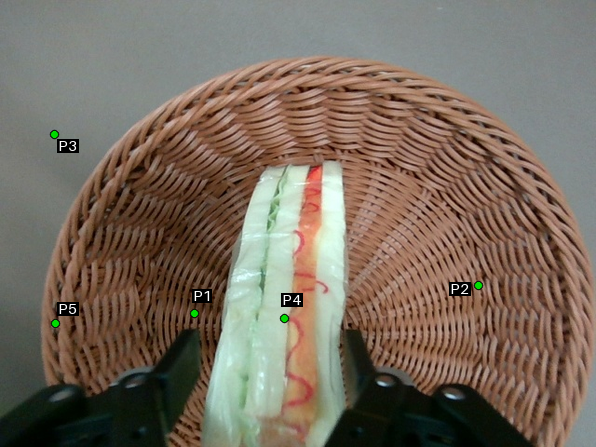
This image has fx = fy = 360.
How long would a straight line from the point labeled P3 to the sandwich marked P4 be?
20.0 cm

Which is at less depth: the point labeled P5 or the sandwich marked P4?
the sandwich marked P4

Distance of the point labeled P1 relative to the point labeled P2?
18.4 cm

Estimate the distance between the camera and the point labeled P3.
23.0 cm

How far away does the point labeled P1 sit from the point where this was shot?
23.2 cm

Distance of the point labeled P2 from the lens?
23.3 cm

